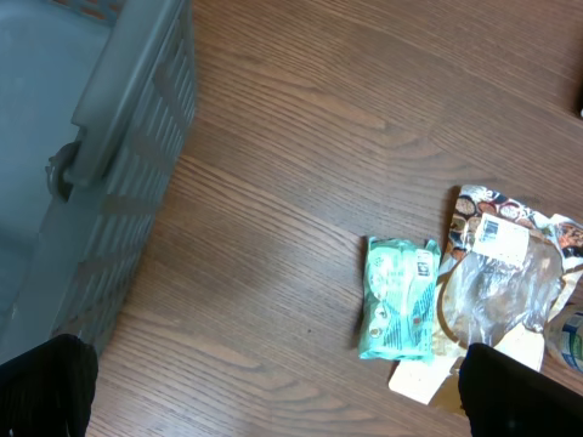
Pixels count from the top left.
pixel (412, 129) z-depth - 42.3 centimetres
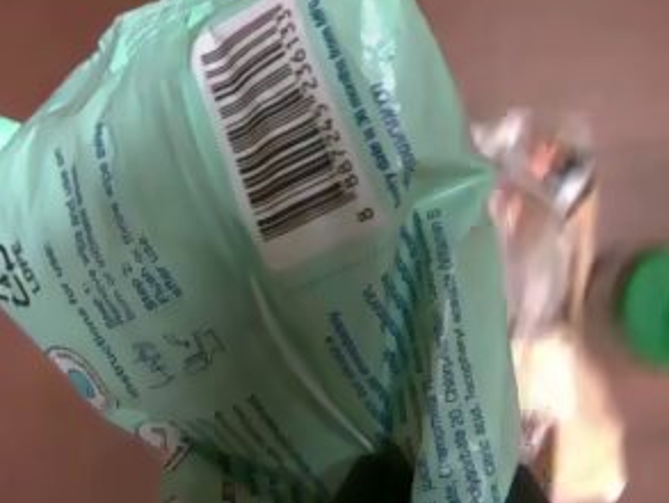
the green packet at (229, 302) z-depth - 9.9 centimetres
